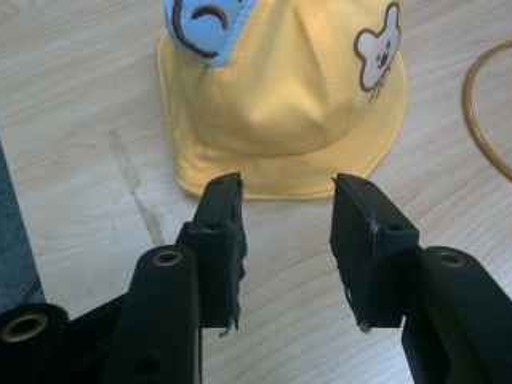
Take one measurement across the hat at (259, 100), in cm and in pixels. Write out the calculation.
Actual span ~ 19.4 cm
Opposite edges: (162, 100), (407, 100)
Span in the image = 407 - 162 = 245 px
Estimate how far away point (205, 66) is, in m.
0.178
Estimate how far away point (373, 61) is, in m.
0.197
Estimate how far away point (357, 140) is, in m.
0.240
